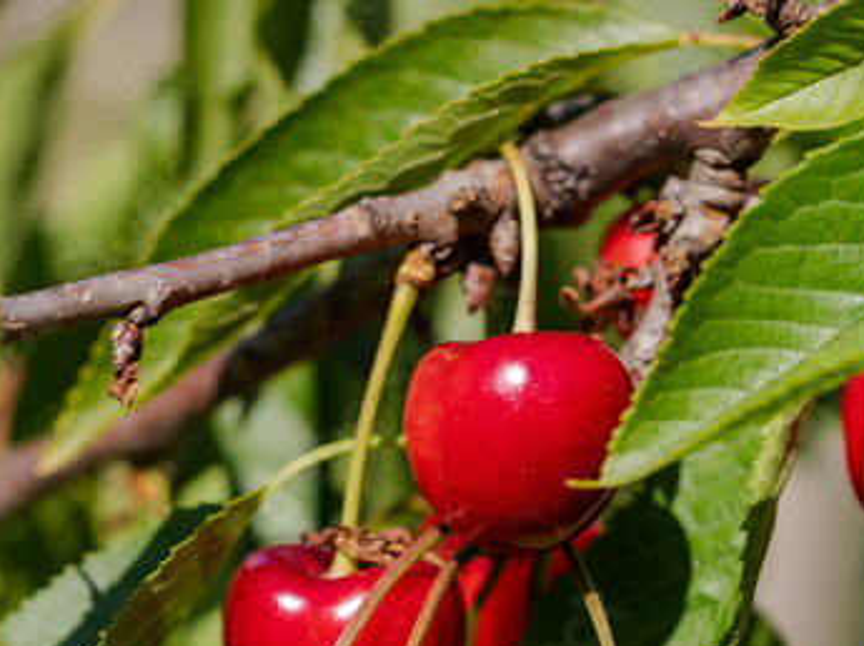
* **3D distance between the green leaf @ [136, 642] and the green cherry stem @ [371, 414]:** 3.1 cm
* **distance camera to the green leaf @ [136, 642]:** 17.3 cm
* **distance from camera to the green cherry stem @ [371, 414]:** 17.8 cm
